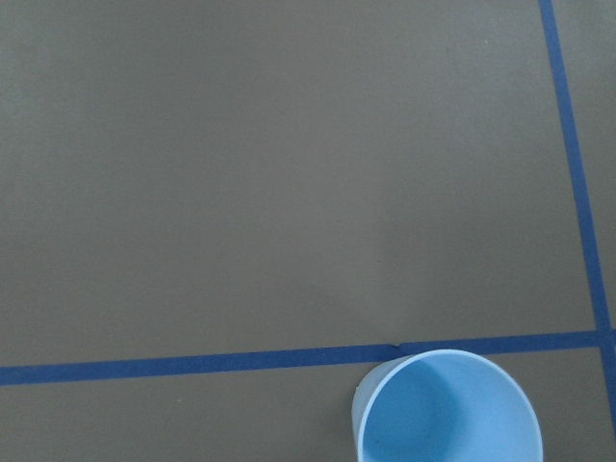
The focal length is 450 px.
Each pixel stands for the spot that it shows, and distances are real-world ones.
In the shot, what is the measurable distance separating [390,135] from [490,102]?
2.96 inches

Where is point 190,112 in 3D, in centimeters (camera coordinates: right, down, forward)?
(-7.7, -7.9, 29.1)

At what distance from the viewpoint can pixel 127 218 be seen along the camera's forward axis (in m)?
0.275

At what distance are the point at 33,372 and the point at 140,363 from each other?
0.060 metres

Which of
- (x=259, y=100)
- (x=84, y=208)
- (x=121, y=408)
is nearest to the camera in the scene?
(x=121, y=408)

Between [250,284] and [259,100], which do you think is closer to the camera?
[250,284]

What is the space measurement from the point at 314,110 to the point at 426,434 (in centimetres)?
21.1

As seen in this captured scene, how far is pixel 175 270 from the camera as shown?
0.271m

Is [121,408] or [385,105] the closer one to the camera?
[121,408]

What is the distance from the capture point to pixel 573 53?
31.9 cm

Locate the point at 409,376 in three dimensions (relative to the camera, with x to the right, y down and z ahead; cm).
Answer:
(5.9, 8.4, 26.2)

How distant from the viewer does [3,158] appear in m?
0.278

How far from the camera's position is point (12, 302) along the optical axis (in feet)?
0.858

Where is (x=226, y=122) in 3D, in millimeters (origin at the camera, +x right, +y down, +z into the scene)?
(-53, -72, 291)

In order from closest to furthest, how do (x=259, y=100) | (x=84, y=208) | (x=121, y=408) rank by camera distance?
(x=121, y=408)
(x=84, y=208)
(x=259, y=100)

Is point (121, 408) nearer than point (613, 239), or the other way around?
point (121, 408)

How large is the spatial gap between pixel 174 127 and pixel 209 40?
6.6 centimetres

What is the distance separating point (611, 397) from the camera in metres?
0.271

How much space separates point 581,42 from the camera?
321 millimetres

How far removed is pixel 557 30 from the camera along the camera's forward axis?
32.2cm

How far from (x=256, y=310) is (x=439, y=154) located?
15.6 centimetres

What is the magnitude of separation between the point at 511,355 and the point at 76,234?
27.5 centimetres

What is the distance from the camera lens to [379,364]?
267mm
